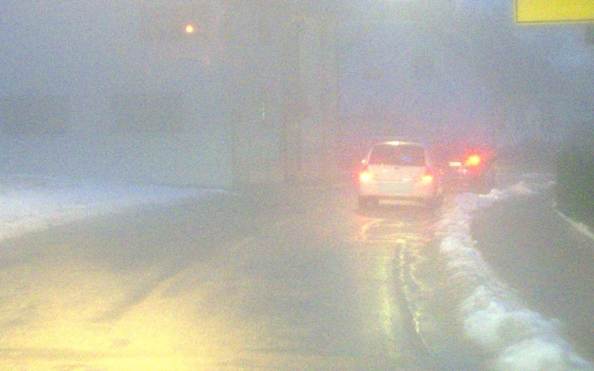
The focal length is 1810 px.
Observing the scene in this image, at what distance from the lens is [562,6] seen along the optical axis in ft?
82.6

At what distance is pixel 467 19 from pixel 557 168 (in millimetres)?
2433

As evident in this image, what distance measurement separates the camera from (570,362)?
10730mm

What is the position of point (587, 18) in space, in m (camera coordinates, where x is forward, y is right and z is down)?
(25.11, 4.04, -2.30)

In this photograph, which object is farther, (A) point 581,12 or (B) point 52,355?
(A) point 581,12

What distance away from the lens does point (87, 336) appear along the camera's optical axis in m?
12.8

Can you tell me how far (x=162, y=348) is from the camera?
12.4 metres

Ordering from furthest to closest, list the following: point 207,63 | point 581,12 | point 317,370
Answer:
1. point 207,63
2. point 581,12
3. point 317,370

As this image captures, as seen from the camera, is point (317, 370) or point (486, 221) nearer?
point (317, 370)

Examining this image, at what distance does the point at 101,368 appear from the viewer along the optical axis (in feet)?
37.3

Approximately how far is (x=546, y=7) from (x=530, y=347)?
14.0 m

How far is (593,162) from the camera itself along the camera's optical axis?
25331 mm

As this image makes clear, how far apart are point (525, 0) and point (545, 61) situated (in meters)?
0.88

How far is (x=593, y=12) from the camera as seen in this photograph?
25.1m

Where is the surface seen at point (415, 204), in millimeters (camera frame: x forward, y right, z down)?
(36200, 2360, 380)

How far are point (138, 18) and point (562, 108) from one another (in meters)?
27.5

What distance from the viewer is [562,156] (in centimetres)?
2527

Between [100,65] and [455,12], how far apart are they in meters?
27.1

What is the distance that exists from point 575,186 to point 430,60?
267 centimetres

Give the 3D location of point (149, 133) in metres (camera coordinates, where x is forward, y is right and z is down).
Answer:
(51.28, -4.17, -1.46)

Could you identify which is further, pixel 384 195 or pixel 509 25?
pixel 384 195

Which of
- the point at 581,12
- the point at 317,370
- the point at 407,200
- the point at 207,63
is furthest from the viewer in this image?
the point at 207,63

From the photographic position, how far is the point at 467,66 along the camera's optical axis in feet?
83.5
